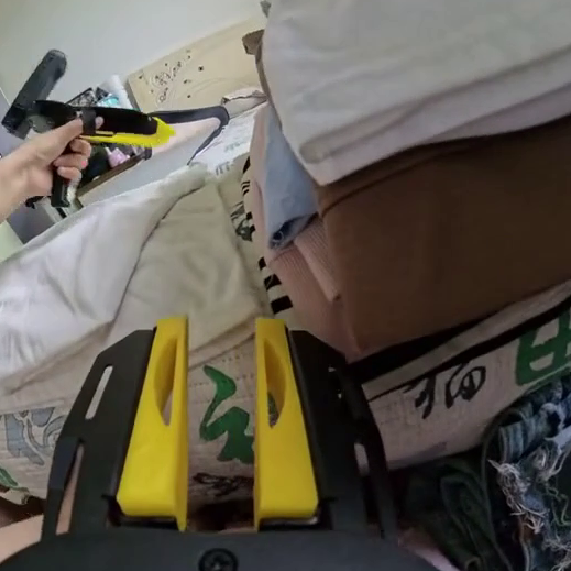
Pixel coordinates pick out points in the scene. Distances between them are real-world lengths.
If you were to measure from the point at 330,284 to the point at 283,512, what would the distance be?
130 mm

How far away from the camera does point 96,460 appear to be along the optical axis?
55 mm

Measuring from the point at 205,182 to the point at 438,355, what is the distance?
31.8 centimetres

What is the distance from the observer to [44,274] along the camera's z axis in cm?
28.6

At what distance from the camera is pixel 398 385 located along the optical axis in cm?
18.6

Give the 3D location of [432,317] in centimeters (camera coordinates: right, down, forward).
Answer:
(6.7, 1.2, 13.5)

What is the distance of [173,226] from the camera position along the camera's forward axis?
293mm

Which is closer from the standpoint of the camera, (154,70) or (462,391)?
(462,391)

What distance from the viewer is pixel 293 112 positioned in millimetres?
111

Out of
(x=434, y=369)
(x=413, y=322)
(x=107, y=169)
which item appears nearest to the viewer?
(x=413, y=322)

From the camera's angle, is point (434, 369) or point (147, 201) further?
point (147, 201)

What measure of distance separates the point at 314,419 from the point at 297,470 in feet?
0.051

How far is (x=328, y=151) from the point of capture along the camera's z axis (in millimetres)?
114

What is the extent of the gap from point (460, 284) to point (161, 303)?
19.1cm

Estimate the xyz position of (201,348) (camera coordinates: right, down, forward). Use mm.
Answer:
(-54, 40, 192)

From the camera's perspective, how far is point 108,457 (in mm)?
57

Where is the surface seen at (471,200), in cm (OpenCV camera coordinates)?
(8.0, -3.8, 12.2)

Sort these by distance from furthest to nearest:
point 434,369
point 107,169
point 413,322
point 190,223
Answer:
1. point 107,169
2. point 190,223
3. point 434,369
4. point 413,322

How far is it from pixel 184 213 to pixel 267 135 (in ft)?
0.412

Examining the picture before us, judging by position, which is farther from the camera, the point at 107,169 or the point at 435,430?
the point at 107,169

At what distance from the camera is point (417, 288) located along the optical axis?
0.437 feet

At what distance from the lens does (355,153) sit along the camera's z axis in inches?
4.52
